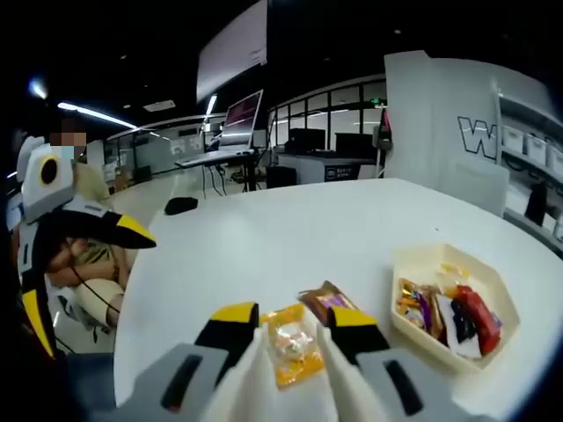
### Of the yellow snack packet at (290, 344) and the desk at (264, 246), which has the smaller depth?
the yellow snack packet

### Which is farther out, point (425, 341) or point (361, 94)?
point (361, 94)

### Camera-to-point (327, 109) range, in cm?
approximately 361.1 cm

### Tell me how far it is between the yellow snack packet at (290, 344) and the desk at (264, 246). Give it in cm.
approximately 18.3 cm

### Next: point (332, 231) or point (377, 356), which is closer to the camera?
point (377, 356)

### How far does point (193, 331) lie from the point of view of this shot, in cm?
approximately 13.7 cm

